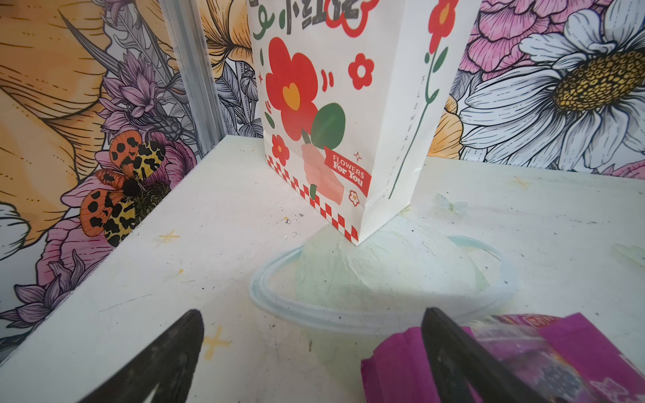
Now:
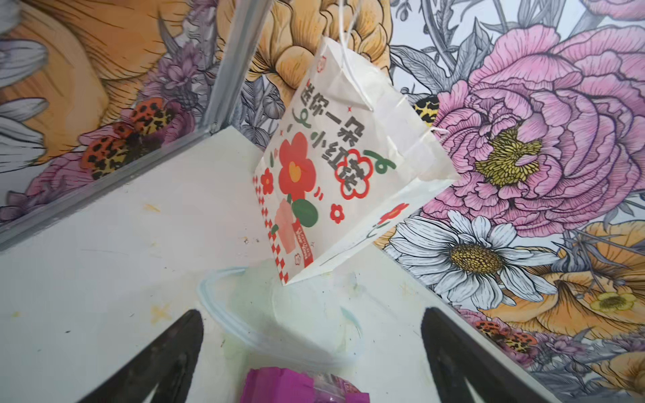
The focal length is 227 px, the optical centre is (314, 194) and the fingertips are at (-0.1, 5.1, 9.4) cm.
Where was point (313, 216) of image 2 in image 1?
[339, 118]
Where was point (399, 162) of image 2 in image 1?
out of view
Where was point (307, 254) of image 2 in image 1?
[360, 177]
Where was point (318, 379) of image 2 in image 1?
[477, 328]
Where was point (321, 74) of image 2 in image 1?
out of view
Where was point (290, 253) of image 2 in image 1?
[342, 199]
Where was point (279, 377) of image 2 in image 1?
[406, 345]
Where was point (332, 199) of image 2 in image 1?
[345, 60]
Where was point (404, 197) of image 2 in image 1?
out of view
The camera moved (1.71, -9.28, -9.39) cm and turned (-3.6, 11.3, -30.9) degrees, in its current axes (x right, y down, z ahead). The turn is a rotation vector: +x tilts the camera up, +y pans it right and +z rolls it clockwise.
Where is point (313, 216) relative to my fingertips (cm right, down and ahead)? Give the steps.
Same point in image 1: (339, 118)
Lens distortion: small
With the camera's turn undone = (339, 118) rotated by (3.6, -11.3, 30.9) degrees = (336, 116)
Parallax in y = 116 − 216 = -100 px
Pixels from centre = 116 − 194 = -78 px
Depth = (focal length × move down − pixels from centre × move ahead) ÷ parallax = (227 × (-9.28) − (-78) × (-9.39)) ÷ (-100) = (-2106.56 − 732.42) ÷ (-100) = -2838.98 ÷ (-100) = 28.4 cm
Right of the camera ≈ -0.1 cm
Down from the camera ≈ 2.6 cm
From the fingertips = (right, down, depth) − fingertips = (-0.1, 2.6, 28.4) − (-0.1, 5.1, 9.4) = (0.0, -2.5, 19.0) cm
Would the fingertips close on that exact spot? no
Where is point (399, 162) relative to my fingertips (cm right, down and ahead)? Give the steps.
Same point in image 1: out of view, so can't triangulate
Depth ≈ 20.3 cm
Right of the camera ≈ 7.6 cm
Down from the camera ≈ -2.6 cm
From the fingertips = (right, down, depth) − fingertips = (7.6, -2.6, 20.3) − (-0.1, 5.1, 9.4) = (7.7, -7.7, 10.9) cm
Would the fingertips close on that exact spot? no
